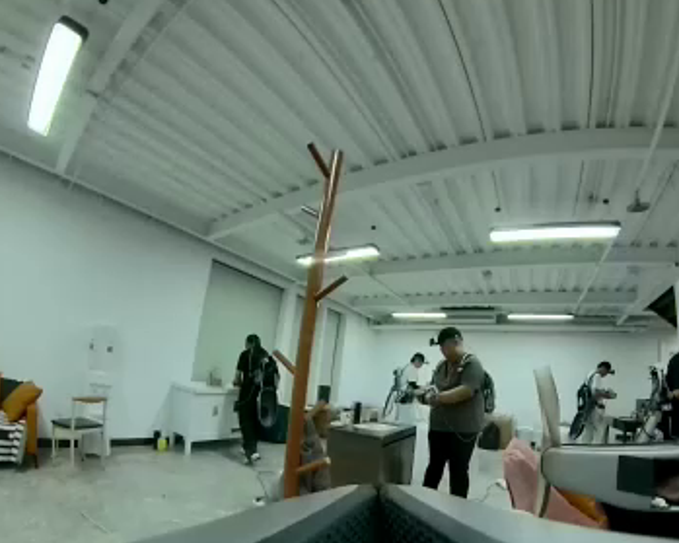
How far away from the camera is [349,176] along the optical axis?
131.89 inches

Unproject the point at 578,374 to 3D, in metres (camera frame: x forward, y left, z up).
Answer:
(4.698, -5.019, -1.941)

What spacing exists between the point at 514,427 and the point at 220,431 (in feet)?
19.119

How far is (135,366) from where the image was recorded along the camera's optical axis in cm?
383.1

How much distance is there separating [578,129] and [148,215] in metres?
5.454

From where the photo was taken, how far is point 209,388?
4246 mm

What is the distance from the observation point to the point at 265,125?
9.514 ft

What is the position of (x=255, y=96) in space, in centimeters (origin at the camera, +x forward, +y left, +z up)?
(256.4, 75.6, 157.9)

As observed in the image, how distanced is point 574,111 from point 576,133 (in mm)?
192

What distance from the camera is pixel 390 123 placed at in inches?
104.67

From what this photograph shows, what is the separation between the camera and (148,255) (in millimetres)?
4285

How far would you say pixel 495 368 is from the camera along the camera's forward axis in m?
5.586

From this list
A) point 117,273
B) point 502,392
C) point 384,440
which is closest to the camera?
point 384,440

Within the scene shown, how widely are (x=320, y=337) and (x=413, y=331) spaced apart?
2217 mm

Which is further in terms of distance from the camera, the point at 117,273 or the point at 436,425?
the point at 117,273

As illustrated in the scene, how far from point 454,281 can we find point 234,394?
15.233 feet

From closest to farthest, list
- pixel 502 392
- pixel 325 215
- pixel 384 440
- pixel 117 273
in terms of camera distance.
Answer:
pixel 325 215 → pixel 384 440 → pixel 117 273 → pixel 502 392

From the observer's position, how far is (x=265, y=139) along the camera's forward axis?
3.080 meters

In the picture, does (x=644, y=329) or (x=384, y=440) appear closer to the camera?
(x=384, y=440)

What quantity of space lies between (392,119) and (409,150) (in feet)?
1.341

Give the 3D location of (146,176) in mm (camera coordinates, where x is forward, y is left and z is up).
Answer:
(3785, 2598, 1380)

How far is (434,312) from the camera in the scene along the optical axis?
6.276m
